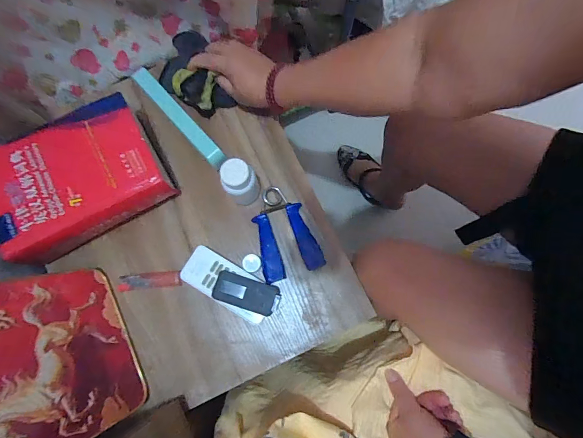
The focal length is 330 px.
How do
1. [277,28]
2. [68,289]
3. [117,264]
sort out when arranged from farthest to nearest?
[277,28], [117,264], [68,289]

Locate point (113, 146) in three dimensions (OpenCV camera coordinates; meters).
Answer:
(-0.235, -0.095, 0.430)

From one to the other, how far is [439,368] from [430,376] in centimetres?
1.7

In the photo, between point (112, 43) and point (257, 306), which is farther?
point (112, 43)

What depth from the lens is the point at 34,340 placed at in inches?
14.21

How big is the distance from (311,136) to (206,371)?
0.753 m

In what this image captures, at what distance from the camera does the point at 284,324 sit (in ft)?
1.493

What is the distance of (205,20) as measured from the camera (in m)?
0.537

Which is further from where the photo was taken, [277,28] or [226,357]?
[277,28]

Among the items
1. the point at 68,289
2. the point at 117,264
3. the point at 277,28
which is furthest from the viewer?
the point at 277,28

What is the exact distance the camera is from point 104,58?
0.513m

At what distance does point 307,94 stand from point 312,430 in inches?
15.84

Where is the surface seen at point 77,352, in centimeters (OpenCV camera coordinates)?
(-25.6, 16.0, 39.1)

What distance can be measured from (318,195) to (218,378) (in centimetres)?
61.5

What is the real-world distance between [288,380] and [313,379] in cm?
4.7

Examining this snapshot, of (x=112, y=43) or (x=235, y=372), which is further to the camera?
(x=112, y=43)

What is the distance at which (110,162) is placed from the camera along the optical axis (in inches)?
16.73

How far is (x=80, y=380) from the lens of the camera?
0.381 meters

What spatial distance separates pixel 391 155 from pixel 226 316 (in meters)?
0.360

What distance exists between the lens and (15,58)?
458 mm

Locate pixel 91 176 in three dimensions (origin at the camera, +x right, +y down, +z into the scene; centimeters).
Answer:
(-25.9, -5.5, 42.3)

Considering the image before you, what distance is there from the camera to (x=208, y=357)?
17.70 inches

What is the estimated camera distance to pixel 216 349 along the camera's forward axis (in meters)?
0.452
